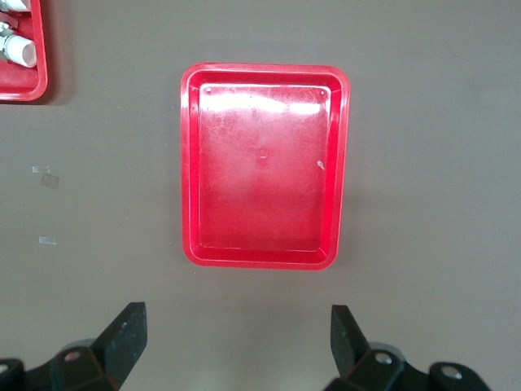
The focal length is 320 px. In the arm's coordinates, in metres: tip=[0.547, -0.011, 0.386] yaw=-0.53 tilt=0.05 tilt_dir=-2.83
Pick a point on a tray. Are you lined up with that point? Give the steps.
Tray: pixel (264, 126)
Going straight down, the gripper lands at: (262, 196)
Error right in the picture ≈ 0.007 m
Error up in the picture ≈ 0.118 m
Picture right, in the arm's axes = (cos(yaw), sin(yaw)) = (cos(-0.53), sin(-0.53)) = (0.863, -0.506)
Picture up, in the arm's axes = (-sin(yaw), cos(yaw)) = (0.506, 0.863)
Move = error right * picture right + error up * picture up = 0.007 * (0.863, -0.506) + 0.118 * (0.506, 0.863) = (0.066, 0.098) m
New position = tip + move = (0.547, -0.011) + (0.066, 0.098) = (0.613, 0.087) m
Length of the move = sqrt(0.066^2 + 0.098^2) = 0.118 m
Lined up (within 0.02 m)? 0.118 >= 0.02, so no
